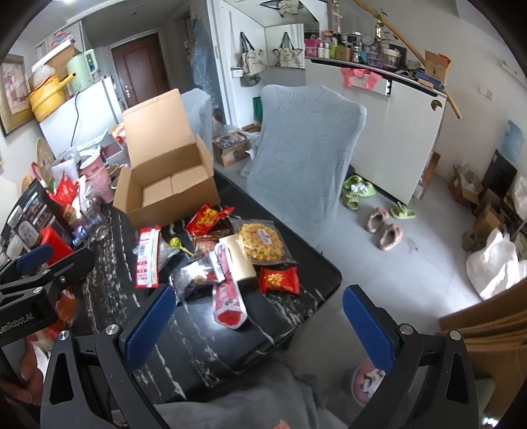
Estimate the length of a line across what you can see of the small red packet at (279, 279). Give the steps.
Physical span: about 7.1 cm
Endpoints: (259, 278), (299, 280)
Span in the image = sqrt((299 - 259)^2 + (280 - 278)^2) = 40 px
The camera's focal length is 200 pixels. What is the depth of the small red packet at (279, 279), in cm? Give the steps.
Depth = focal length * physical span / span in the image = 200 * 7.1 / 40 = 35.5 cm
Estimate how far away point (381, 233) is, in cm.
124.9
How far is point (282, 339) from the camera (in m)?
0.30
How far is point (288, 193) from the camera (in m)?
0.77
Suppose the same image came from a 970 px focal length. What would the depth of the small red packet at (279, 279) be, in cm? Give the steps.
Depth = focal length * physical span / span in the image = 970 * 7.1 / 40 = 172.2 cm
